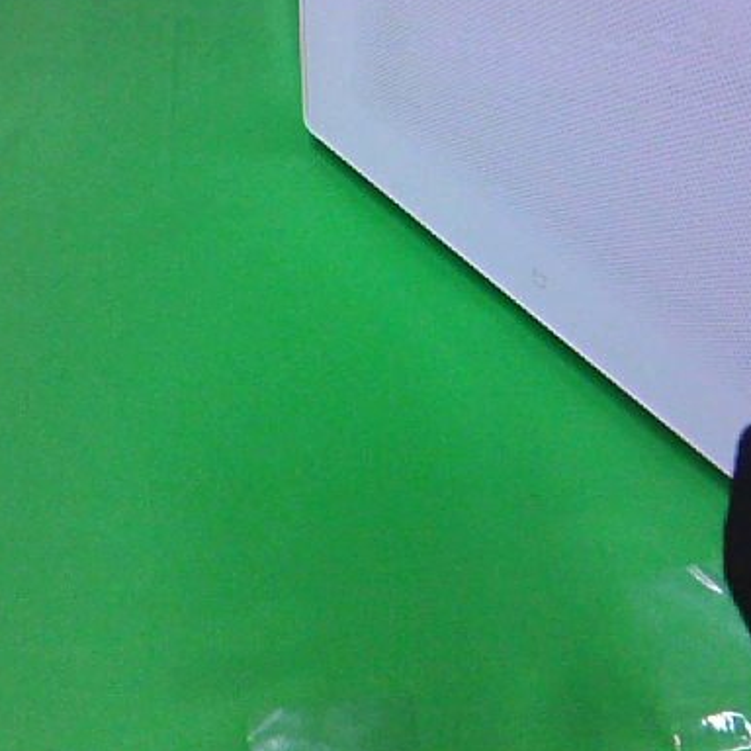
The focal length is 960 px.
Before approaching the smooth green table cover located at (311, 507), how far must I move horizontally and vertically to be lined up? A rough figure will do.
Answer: left: 1 centimeter, down: 17 centimeters
